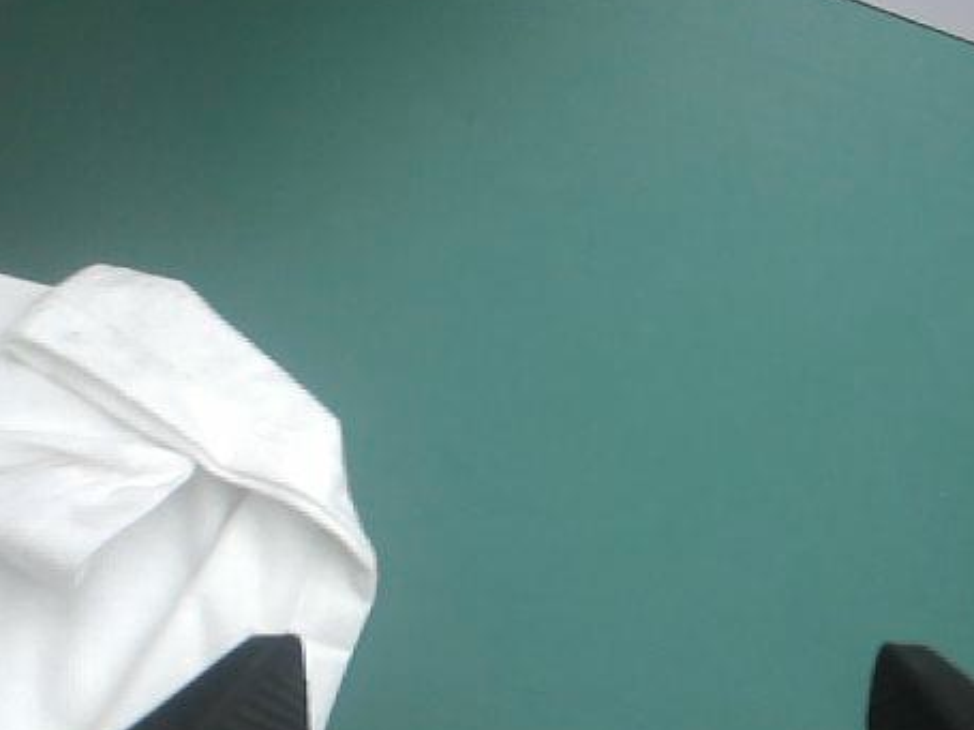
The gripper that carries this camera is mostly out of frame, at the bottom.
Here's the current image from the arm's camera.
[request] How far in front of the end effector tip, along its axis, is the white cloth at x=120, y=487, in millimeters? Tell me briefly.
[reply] 201 mm in the pointing direction.
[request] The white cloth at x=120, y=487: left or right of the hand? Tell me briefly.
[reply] Left, I think.
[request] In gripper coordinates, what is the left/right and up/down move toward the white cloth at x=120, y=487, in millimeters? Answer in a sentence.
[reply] Move the gripper 144 mm to the left and 59 mm down.
